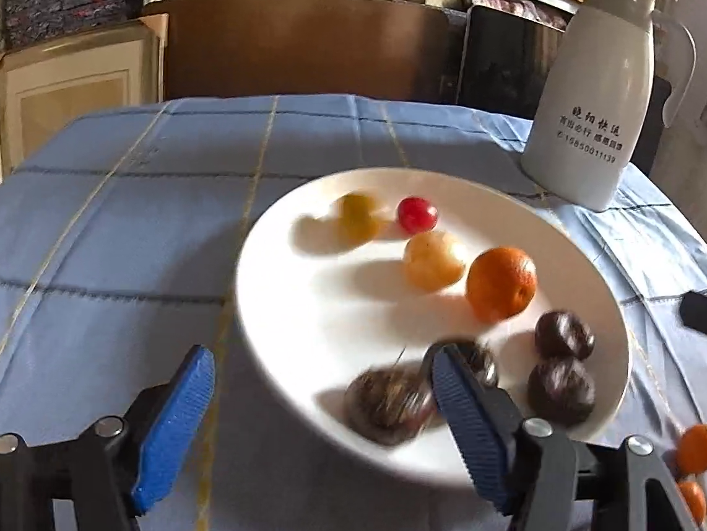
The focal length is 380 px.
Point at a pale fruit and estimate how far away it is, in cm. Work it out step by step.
Position in the image: (432, 260)
Edge pixels: (420, 234), (444, 288)
Size in the image = sqrt((444 - 420)**2 + (288 - 234)**2) = 59 px
Real size ~ 3.8 cm
Depth = focal length * real size / size in the image = 380 * 3.8 / 59 = 24.5 cm
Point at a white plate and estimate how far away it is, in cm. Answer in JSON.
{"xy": [304, 294], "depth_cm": 23.4}
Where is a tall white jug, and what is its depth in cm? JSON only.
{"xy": [595, 96], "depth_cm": 31.1}
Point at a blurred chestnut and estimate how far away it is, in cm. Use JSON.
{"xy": [387, 406], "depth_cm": 15.2}
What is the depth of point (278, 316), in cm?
20.7
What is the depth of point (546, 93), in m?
0.37
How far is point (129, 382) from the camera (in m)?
0.18
